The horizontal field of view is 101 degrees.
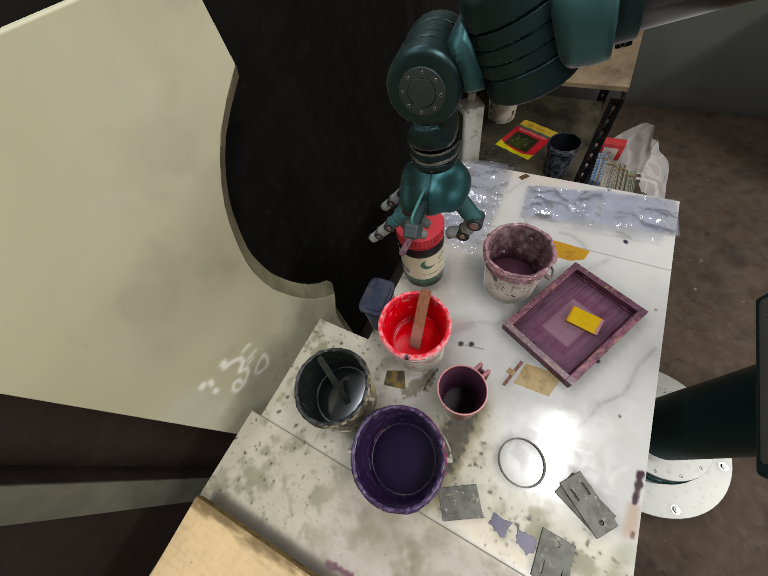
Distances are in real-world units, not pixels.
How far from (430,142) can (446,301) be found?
1.427ft

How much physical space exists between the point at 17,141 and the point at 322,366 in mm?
450

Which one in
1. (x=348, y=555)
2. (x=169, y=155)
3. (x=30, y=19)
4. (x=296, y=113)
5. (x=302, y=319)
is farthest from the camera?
(x=302, y=319)

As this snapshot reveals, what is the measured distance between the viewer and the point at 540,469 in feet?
1.767

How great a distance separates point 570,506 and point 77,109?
82.3 cm

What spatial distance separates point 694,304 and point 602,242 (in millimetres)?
975

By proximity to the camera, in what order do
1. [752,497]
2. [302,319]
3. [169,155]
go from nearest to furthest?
1. [169,155]
2. [302,319]
3. [752,497]

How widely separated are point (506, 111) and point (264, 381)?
1735 mm

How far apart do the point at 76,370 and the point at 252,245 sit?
0.388 m

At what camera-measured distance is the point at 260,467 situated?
0.612 m

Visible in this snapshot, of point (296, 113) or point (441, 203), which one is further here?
point (296, 113)

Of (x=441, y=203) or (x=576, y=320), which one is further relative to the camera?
(x=576, y=320)

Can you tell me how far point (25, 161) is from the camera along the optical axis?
300mm

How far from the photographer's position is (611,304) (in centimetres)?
65.5

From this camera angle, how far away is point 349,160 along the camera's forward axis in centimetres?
95.0

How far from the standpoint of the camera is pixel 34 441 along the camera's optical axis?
0.465 metres

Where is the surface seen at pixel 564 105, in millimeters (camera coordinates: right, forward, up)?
(979, 1726, 990)

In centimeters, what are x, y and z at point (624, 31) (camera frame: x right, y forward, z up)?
(16.7, 22.1, 17.8)

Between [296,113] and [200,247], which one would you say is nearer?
[200,247]

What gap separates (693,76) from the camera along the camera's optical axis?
1.705 m

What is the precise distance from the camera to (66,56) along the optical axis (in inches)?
11.90

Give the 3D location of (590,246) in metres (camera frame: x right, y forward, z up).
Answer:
(0.473, 0.728, 0.095)

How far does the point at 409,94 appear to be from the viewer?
29.8cm
